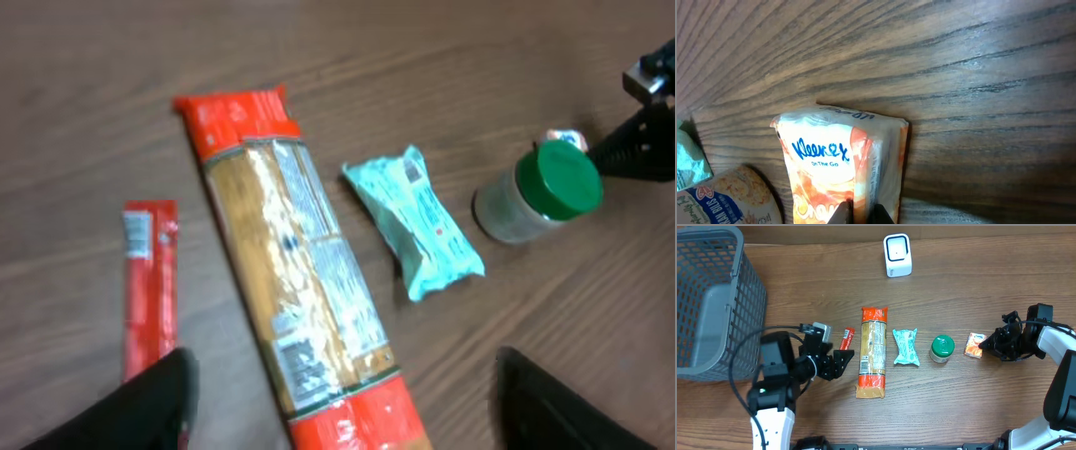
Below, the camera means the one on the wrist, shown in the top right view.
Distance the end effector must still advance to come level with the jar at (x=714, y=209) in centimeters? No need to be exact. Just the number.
4
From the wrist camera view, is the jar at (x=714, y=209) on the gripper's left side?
Yes.
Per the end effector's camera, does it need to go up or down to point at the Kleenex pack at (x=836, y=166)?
up
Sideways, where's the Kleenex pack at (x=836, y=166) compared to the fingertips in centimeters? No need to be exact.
left: 1
